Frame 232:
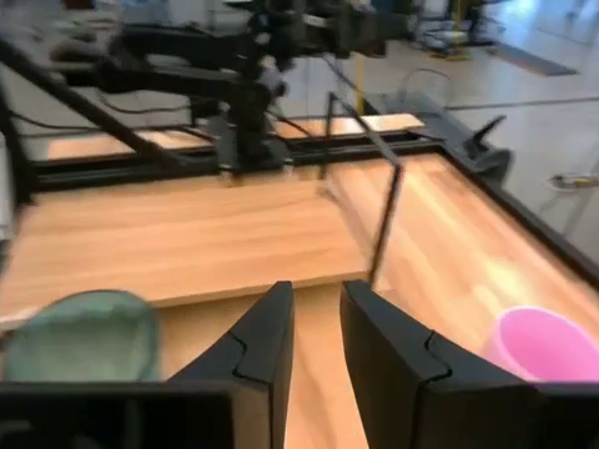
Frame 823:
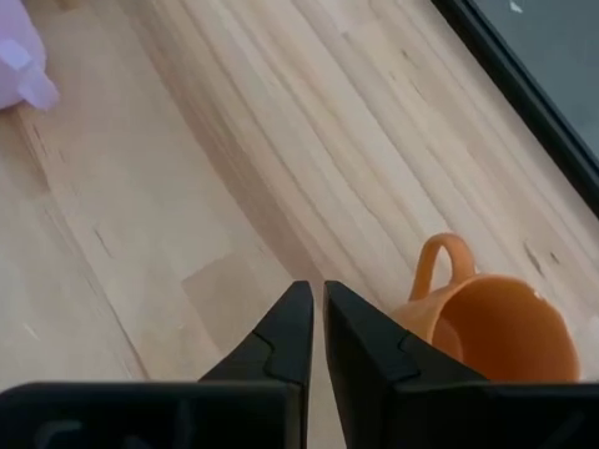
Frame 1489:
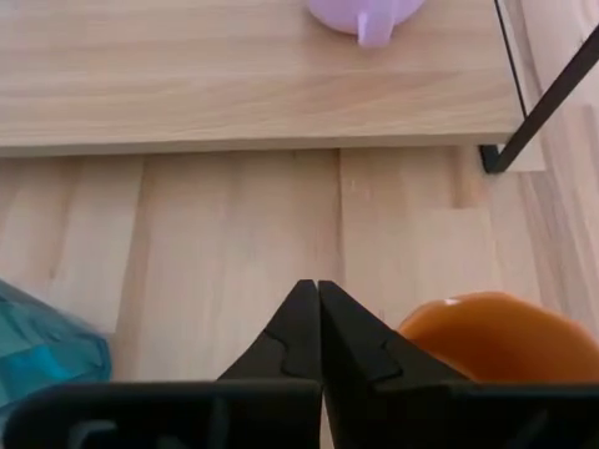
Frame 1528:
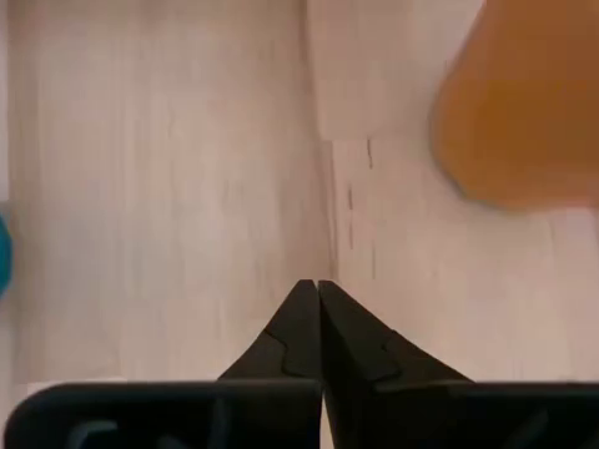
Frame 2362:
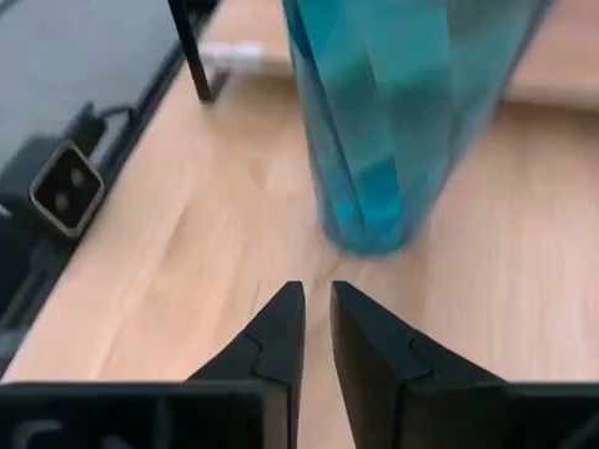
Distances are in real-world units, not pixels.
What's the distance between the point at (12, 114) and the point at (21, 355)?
Straight line: 167.2 cm.

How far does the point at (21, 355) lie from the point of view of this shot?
Depth: 20.8 cm.

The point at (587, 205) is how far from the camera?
Maybe 24.4 cm.

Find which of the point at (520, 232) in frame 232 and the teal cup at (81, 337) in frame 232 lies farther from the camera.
The point at (520, 232) in frame 232 is farther.

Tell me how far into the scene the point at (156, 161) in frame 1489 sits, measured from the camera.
28.1 cm.

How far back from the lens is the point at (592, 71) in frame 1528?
It's 9.6 cm away.

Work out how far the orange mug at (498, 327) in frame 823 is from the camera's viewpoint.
Roughly 26.3 cm from the viewpoint.

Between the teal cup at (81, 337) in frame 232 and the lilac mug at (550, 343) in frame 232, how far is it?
It comes to 43.4 cm.

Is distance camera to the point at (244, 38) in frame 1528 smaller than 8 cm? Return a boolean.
false

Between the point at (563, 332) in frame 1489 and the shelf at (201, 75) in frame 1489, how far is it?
It's about 23.1 cm.

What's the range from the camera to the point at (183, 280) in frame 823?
I'd estimate 28.3 cm.

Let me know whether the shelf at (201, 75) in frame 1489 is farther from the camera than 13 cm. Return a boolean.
true

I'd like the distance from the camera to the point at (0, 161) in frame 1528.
The camera is 17.1 cm from the point at (0, 161) in frame 1528.

